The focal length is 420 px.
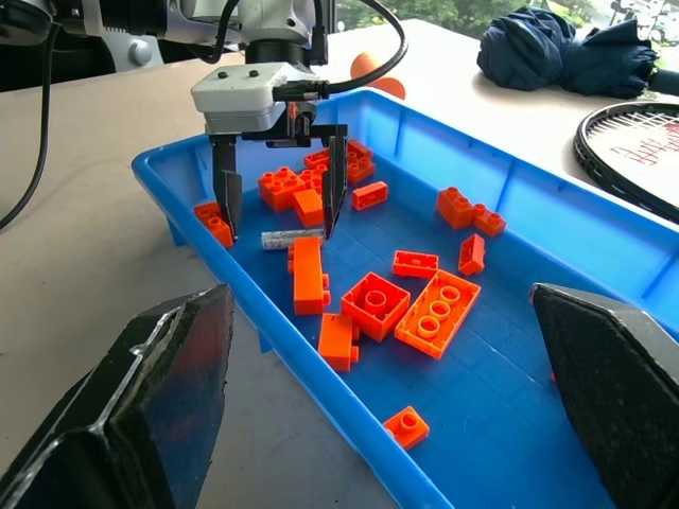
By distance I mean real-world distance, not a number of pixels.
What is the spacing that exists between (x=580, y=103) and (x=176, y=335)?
2.082ft

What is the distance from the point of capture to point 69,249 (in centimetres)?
32.3

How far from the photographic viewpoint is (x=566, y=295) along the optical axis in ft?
0.282

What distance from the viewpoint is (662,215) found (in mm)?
335

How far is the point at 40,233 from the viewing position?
338 millimetres

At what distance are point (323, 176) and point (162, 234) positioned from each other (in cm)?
14.0

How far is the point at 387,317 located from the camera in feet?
0.781

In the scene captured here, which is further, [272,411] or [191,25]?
[191,25]

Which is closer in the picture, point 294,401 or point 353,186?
point 294,401

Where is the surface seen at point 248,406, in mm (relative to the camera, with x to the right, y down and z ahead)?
(-46, 81, 223)

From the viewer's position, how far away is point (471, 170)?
0.333m

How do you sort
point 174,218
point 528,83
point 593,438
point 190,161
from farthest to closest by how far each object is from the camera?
point 528,83, point 190,161, point 174,218, point 593,438

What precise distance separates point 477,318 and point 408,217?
0.107m

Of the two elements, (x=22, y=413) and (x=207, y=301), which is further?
(x=22, y=413)

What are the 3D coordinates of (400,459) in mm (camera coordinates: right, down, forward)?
(23, 71, 145)

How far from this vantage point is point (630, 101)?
21.71 inches

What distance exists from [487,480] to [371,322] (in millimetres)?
96

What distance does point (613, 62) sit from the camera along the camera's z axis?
1.760 ft

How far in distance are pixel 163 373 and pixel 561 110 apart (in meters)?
0.604

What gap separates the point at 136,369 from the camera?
0.205 ft

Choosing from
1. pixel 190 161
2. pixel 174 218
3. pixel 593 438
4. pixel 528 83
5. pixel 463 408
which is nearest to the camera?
pixel 593 438

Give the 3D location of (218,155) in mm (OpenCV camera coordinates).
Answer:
(-79, -68, 282)

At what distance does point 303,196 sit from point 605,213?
0.695 ft
